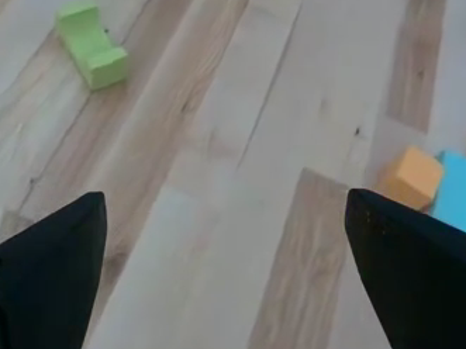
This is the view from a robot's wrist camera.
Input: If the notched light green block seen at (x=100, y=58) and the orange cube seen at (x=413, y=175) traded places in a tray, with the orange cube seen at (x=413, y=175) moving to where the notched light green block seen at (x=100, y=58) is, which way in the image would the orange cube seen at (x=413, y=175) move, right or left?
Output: Left.
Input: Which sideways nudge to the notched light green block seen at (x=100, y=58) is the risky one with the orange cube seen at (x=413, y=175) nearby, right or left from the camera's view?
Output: Right.
